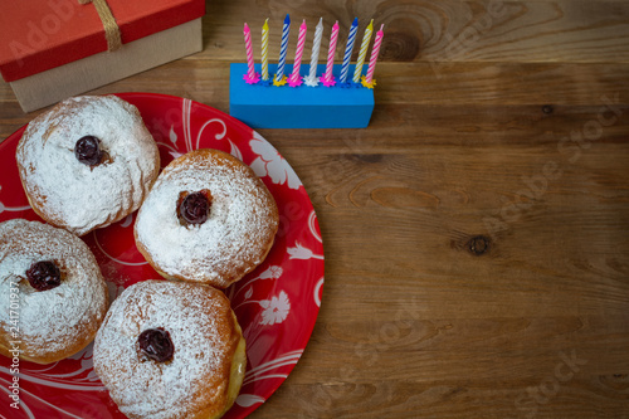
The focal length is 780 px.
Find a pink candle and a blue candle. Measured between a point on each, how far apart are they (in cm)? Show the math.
Pink candle: at (298, 54), depth ≈ 51.6 cm
Blue candle: at (283, 49), depth ≈ 50.8 cm
Gap in the image plane ≈ 1.0 cm
Depth gap = 51.6 - 50.8 = 0.8 cm
Total distance = √(gap in the image plane² + depth gap²) = √(1.0² + 0.8²) = 1.3 cm
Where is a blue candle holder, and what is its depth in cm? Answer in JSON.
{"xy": [298, 101], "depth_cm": 52.2}
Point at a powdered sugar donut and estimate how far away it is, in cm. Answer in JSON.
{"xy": [87, 162], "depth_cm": 46.4}
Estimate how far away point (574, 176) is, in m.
0.566
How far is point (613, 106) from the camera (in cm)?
58.9
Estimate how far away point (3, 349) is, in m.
0.441
